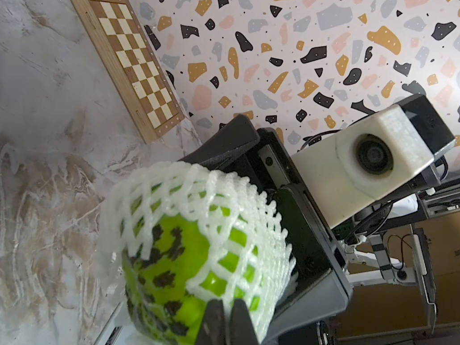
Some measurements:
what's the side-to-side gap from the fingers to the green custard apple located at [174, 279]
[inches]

0.8 in to the left

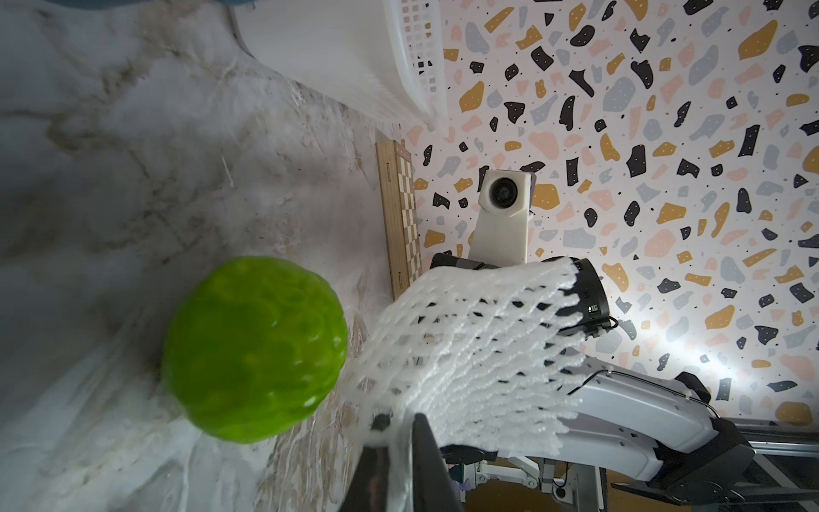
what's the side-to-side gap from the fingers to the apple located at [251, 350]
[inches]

2.2 in to the left

